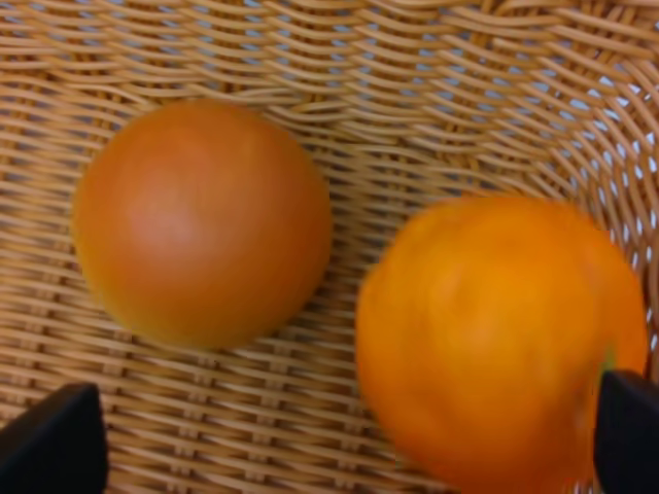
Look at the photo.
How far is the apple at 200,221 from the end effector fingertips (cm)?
6.2

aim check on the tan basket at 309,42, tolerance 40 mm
No.

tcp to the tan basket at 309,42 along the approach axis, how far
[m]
0.101

